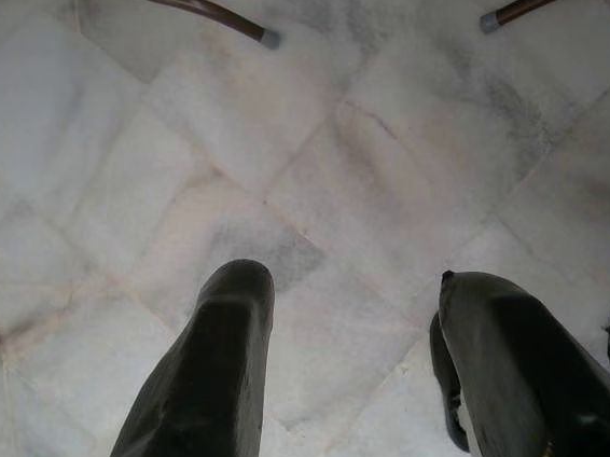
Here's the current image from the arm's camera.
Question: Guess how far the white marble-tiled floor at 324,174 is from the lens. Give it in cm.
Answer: The camera is 66.2 centimeters from the white marble-tiled floor at 324,174.

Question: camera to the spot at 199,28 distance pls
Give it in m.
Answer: The camera is 0.723 meters from the spot at 199,28.

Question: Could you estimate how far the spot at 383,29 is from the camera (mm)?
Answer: 664 millimeters, roughly.

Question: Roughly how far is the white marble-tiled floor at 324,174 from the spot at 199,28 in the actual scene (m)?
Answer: Roughly 0.321 meters in a straight line.

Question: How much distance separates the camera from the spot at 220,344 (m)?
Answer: Roughly 0.065 meters from the viewpoint.

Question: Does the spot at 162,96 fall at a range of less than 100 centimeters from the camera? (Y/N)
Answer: Y.

